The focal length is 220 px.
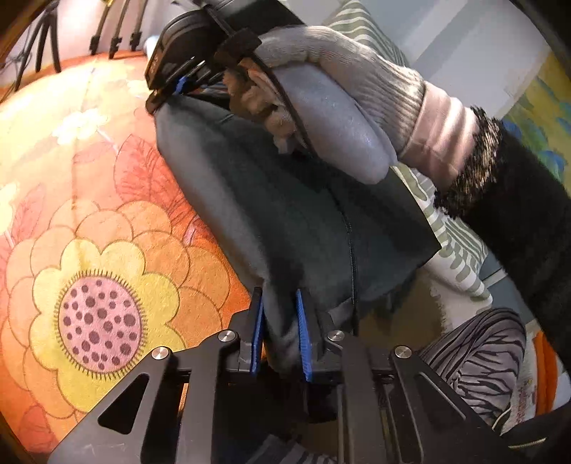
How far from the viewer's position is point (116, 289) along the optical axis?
95mm

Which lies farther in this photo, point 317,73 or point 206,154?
point 206,154

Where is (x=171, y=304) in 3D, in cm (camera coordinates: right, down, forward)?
(-6.2, 3.8, 10.8)

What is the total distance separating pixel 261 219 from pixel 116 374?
0.12m

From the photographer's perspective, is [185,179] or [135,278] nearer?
[135,278]

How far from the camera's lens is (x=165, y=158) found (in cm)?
15.8

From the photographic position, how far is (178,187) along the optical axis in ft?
0.51

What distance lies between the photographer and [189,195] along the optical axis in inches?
5.80

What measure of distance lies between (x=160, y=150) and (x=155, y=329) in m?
0.15

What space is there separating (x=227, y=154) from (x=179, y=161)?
38 millimetres

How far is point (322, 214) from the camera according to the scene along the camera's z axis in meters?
0.16

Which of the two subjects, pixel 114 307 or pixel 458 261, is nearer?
pixel 114 307

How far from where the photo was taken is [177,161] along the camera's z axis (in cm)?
15.0

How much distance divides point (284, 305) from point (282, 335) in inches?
0.63

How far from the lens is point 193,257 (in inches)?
5.19

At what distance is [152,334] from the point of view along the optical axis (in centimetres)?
9.4

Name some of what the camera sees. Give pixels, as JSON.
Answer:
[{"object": "green-striped cloth", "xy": [456, 250]}, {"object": "orange flowered spread", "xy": [89, 250]}]

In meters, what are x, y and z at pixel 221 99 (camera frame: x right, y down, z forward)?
(-0.065, -0.148, 0.197)
